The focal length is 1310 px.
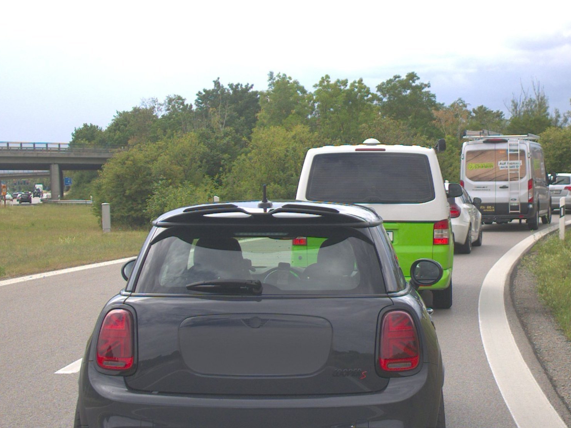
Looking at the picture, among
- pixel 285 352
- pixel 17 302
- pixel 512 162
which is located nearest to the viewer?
pixel 285 352

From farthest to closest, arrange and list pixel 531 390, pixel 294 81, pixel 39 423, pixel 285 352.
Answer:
pixel 294 81, pixel 531 390, pixel 39 423, pixel 285 352

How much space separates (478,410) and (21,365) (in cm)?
411

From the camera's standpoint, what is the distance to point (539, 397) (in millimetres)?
9359

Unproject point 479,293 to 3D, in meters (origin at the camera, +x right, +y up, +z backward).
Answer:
(2.59, -1.06, -17.51)

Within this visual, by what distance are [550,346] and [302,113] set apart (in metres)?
60.0

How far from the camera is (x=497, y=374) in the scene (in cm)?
1047

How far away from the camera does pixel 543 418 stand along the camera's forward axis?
852 centimetres

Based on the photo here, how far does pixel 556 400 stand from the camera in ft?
30.2

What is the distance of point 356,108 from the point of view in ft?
240

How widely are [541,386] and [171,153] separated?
52422 mm

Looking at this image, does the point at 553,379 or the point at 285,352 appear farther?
the point at 553,379

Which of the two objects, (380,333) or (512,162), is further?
(512,162)

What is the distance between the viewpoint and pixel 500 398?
924 cm

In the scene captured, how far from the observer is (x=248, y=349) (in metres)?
5.88

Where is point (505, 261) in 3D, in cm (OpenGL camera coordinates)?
(398, -85, -2367)

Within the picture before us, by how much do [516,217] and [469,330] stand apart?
71.8ft

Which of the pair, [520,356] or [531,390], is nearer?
[531,390]

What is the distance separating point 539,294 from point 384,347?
494 inches

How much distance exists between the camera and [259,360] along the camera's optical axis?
589 cm

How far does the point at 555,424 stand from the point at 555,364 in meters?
3.21

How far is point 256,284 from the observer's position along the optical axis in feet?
24.4

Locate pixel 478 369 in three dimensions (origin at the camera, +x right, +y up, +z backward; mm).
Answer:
(1574, -1260, -10682)
